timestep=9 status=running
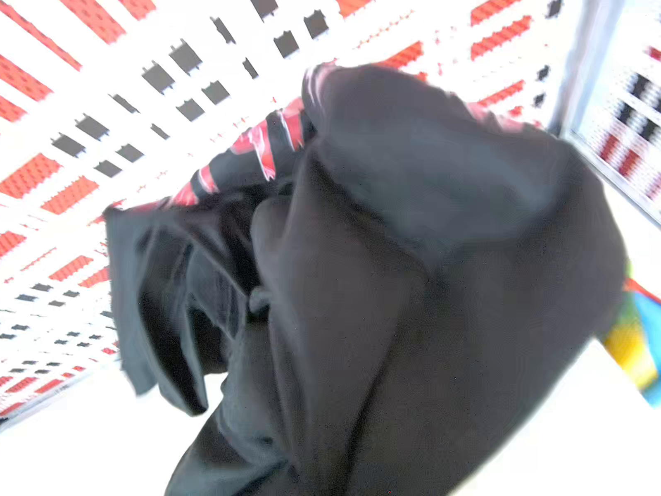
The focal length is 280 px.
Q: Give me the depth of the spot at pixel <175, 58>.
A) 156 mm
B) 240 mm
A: B) 240 mm
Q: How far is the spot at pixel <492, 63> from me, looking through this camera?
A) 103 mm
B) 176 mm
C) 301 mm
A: C) 301 mm
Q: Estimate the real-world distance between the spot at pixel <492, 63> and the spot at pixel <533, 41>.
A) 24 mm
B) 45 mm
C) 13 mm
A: B) 45 mm
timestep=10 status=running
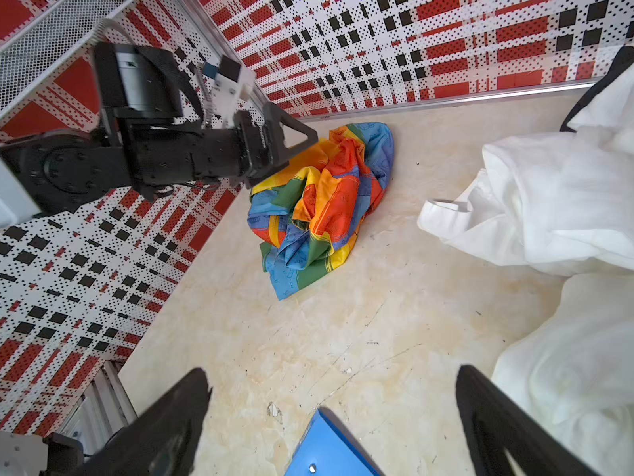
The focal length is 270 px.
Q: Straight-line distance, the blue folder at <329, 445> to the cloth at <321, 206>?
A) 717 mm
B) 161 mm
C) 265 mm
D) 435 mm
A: C) 265 mm
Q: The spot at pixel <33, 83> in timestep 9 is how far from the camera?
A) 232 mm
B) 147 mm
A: A) 232 mm
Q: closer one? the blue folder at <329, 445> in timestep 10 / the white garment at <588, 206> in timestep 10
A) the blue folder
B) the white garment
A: B) the white garment
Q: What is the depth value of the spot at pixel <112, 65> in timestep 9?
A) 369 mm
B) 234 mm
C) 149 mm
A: B) 234 mm
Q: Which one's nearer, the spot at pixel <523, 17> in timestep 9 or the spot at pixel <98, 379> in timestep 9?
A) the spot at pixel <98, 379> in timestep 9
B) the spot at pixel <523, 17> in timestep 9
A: B) the spot at pixel <523, 17> in timestep 9
